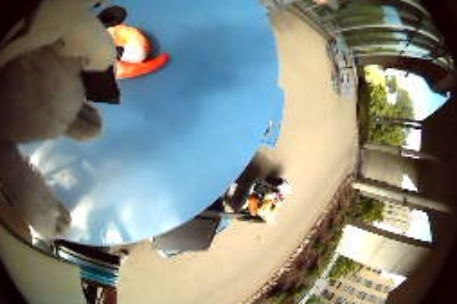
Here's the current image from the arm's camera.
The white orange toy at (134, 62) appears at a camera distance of 19.7 centimetres.
